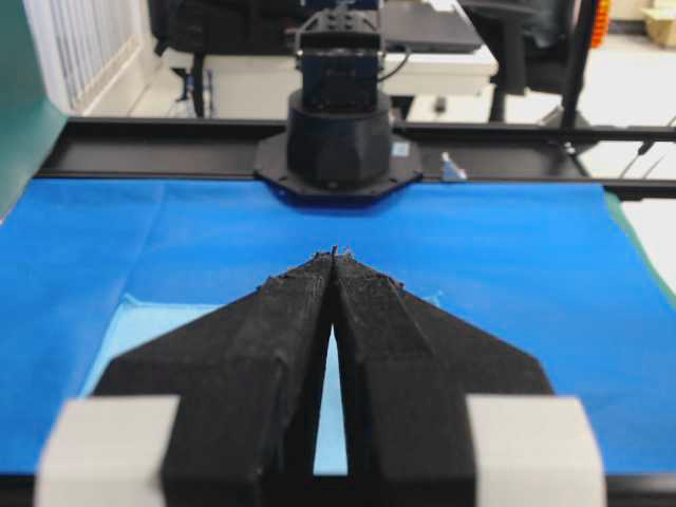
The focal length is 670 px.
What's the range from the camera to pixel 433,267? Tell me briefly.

In this image, the depth of pixel 433,267 is roughly 67.5 cm.

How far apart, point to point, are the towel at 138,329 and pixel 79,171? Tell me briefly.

Pixel 79,171 lies at a distance from the towel at 138,329 of about 35.6 cm.

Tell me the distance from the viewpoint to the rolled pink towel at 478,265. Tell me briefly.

I don't see a rolled pink towel.

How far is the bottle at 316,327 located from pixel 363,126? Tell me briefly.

I don't see any bottle in this image.

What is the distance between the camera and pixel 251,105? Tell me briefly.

Pixel 251,105 lies at roughly 159.4 cm from the camera.

